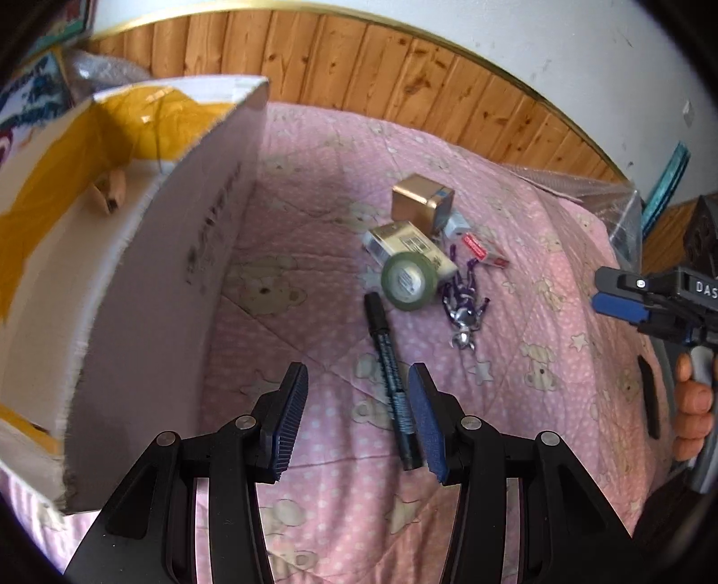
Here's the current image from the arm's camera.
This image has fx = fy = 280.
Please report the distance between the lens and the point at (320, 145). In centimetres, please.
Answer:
about 36.0 centimetres
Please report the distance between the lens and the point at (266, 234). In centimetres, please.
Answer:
about 23.6 centimetres
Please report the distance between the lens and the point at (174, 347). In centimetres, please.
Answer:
about 10.3 centimetres
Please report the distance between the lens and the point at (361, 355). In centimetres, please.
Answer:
about 19.5 centimetres
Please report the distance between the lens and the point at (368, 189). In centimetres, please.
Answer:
about 32.0 centimetres
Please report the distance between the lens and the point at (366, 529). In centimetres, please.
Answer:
about 12.4 centimetres
